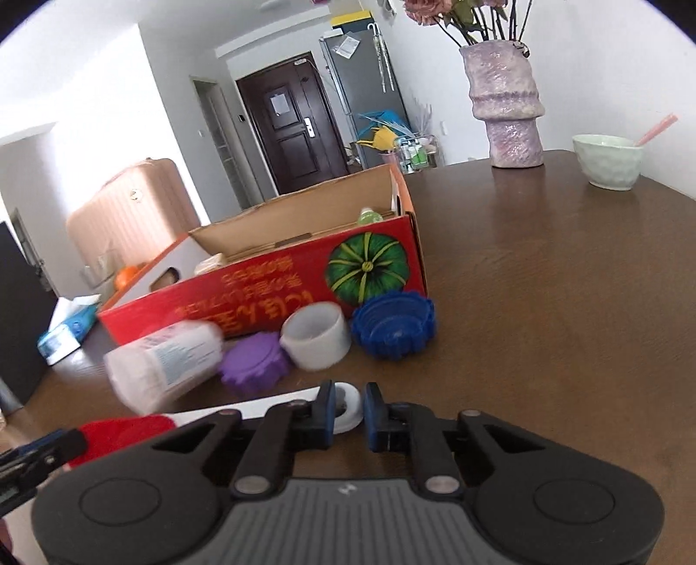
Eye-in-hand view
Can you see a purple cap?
Yes.
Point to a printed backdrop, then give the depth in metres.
Printed backdrop not found.
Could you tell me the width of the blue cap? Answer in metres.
0.052 meters.
